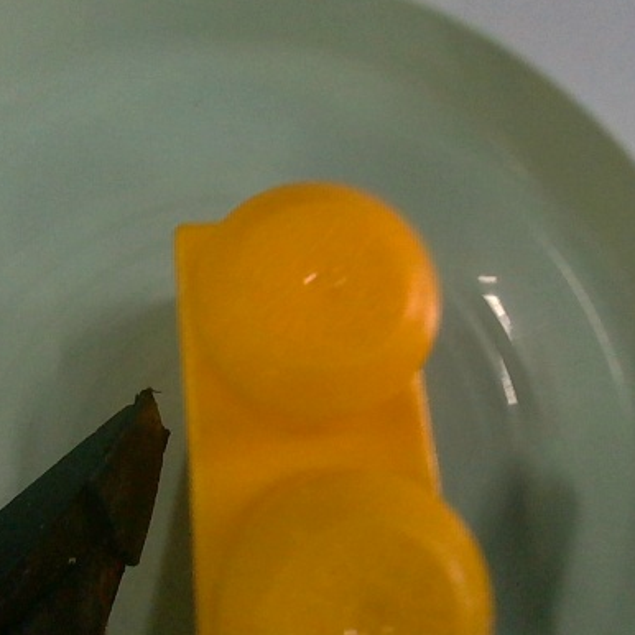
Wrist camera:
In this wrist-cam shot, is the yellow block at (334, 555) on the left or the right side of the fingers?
It's left for the yellow block at (334, 555).
